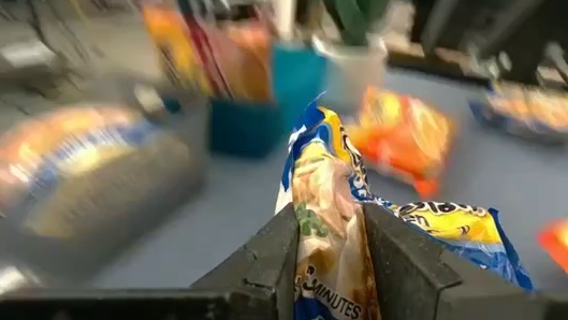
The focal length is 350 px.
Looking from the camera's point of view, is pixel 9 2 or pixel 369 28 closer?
pixel 369 28

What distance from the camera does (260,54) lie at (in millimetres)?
277

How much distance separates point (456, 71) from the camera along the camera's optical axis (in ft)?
1.855

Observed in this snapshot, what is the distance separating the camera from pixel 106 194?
0.814 feet

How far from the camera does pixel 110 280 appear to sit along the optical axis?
229mm

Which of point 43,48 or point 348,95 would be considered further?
point 43,48

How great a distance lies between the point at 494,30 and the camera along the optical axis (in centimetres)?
19.6

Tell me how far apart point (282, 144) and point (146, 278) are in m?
0.192

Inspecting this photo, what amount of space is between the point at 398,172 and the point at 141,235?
218mm

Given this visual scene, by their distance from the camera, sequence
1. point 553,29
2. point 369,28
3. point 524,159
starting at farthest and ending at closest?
point 369,28 → point 524,159 → point 553,29

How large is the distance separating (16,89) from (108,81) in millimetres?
2821

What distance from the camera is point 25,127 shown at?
0.279 metres

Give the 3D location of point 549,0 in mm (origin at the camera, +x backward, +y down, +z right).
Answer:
(-187, -90, 150)

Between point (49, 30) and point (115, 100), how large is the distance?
4.119 m

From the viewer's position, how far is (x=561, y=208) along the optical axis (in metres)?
0.294

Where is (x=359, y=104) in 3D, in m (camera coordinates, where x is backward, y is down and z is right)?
(-0.451, -0.072, 0.099)

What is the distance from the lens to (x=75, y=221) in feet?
0.753

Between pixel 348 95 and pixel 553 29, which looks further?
pixel 348 95

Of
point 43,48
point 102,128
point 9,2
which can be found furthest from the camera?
point 9,2

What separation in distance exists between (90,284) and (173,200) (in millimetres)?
80

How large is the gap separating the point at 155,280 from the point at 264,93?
0.169 m

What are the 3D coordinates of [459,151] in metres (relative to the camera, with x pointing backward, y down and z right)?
(-0.372, -0.009, 0.193)

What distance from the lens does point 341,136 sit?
0.393 feet
